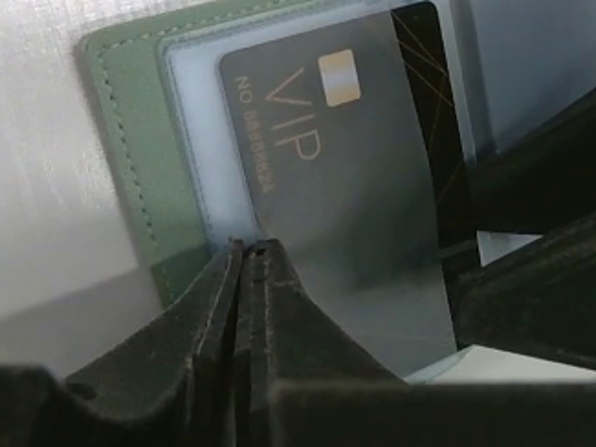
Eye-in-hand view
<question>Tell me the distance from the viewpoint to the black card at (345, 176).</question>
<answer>The z-distance from the camera to the black card at (345, 176) is 160 millimetres.</answer>
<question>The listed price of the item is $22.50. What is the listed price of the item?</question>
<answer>The listed price of the item is $22.50.</answer>
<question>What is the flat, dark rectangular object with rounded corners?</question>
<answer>A VIP card</answer>
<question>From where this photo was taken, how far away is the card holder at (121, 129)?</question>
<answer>The camera sees the card holder at (121, 129) at a depth of 140 millimetres.</answer>
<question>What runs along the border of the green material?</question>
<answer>A line of stitching</answer>
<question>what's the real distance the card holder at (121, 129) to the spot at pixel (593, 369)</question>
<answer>The real-world distance between the card holder at (121, 129) and the spot at pixel (593, 369) is approximately 102 millimetres.</answer>
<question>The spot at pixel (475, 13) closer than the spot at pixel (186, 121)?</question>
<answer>no</answer>
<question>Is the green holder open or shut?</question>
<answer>The green holder is open.</answer>
